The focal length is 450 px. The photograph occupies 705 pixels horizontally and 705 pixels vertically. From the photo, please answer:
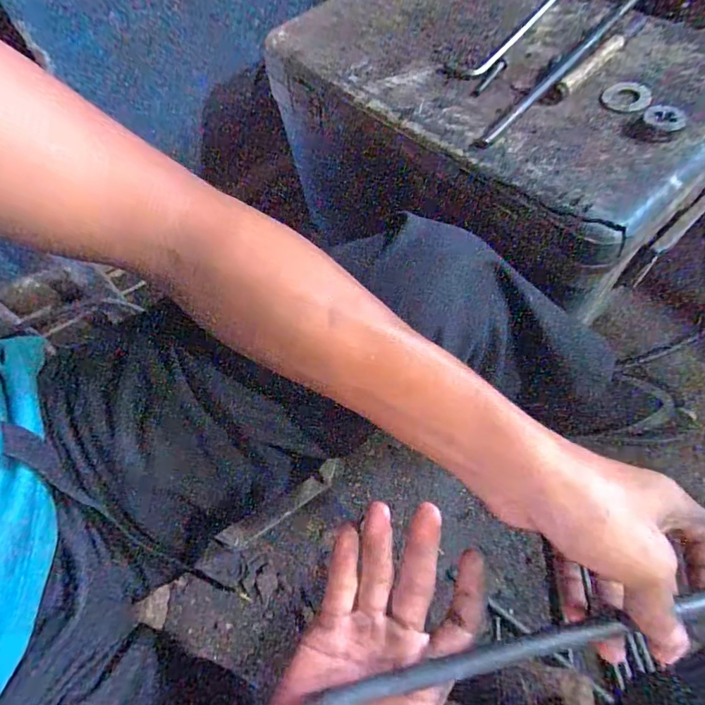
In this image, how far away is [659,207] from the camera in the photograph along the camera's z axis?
0.38 m

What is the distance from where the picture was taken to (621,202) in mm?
378

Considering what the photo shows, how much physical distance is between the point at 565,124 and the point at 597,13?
0.18 metres

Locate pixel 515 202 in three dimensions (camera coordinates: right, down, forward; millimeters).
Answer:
(146, -135, 407)

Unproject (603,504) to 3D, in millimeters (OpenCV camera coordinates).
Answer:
(119, 72, 214)

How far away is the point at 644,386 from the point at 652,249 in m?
0.30

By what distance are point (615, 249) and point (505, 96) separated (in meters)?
0.20

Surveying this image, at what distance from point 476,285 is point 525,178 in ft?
0.38

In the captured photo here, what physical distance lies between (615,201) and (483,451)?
276mm

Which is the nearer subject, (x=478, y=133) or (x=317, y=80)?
(x=478, y=133)

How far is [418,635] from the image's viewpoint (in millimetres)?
254

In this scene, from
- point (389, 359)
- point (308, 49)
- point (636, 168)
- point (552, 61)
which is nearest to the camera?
point (389, 359)

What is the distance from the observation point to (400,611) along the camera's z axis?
0.25 metres

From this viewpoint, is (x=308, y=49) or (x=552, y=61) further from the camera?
(x=308, y=49)

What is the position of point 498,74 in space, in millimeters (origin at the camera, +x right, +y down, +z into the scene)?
(152, -290, 472)

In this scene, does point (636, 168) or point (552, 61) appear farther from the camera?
point (552, 61)

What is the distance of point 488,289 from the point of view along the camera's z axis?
473 millimetres

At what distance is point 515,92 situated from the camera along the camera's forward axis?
458mm

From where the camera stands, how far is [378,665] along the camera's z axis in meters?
0.25

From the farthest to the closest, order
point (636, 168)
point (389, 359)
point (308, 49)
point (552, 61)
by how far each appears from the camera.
point (308, 49) → point (552, 61) → point (636, 168) → point (389, 359)

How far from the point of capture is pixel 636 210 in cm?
37.4

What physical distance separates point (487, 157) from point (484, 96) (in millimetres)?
99

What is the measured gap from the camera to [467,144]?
426 millimetres
